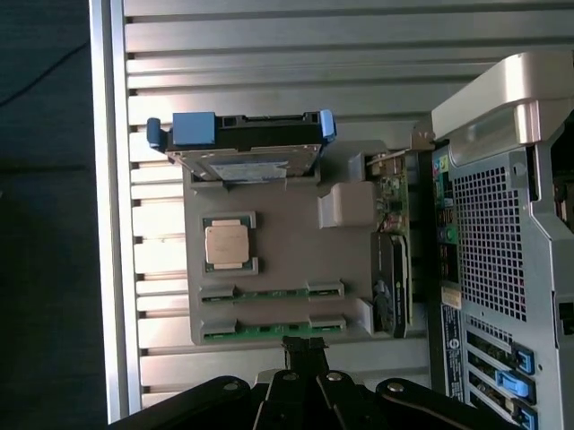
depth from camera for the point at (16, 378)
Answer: about 4.0 feet
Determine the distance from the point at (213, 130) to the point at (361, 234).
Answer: about 0.7 feet
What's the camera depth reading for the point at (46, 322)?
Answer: about 4.0 feet
